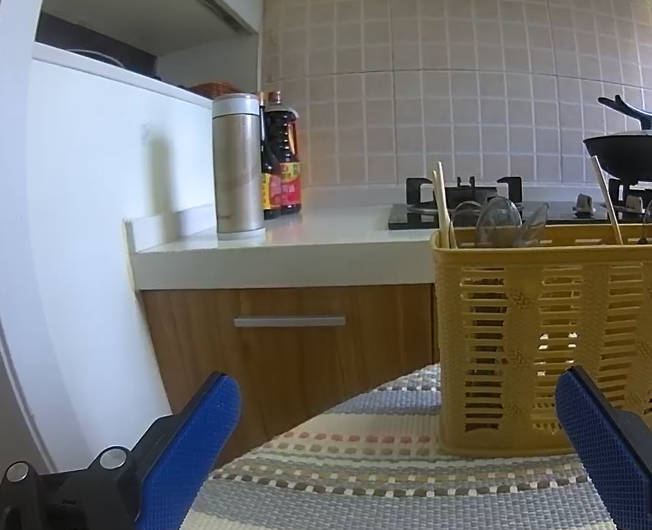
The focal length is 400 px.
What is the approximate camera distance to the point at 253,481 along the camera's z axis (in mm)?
239

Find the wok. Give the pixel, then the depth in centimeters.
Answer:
(647, 153), 54.4 centimeters

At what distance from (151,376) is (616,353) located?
0.565m

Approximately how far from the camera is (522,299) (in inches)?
7.77

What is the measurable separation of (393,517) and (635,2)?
1402 mm

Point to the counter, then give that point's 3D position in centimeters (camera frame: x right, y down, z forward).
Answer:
(283, 250), at (-5.0, -1.7, 45.9)

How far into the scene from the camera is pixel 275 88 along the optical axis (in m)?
1.002

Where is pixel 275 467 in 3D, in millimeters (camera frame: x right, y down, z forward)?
(-40, 141, 253)

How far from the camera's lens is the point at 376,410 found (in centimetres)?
30.6

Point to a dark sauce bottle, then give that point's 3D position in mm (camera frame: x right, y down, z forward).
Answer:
(283,159), at (-102, -238, 884)

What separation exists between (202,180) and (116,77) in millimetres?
296

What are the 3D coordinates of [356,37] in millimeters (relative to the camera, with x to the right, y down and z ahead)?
(58, -604, 935)

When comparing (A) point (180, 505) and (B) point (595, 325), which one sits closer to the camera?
(A) point (180, 505)

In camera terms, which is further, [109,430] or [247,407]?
[247,407]

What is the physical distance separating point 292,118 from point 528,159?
617 millimetres

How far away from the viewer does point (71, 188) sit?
0.387m

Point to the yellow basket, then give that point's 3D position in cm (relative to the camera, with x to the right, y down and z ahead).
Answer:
[573, 340], at (14.1, 4.5, 19.3)

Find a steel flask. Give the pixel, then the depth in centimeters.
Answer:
(238, 166), 52.7 centimeters

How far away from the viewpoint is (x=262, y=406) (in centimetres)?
53.1

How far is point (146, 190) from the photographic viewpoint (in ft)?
1.776

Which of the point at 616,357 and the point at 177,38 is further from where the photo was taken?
the point at 177,38

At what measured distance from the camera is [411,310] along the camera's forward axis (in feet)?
1.503
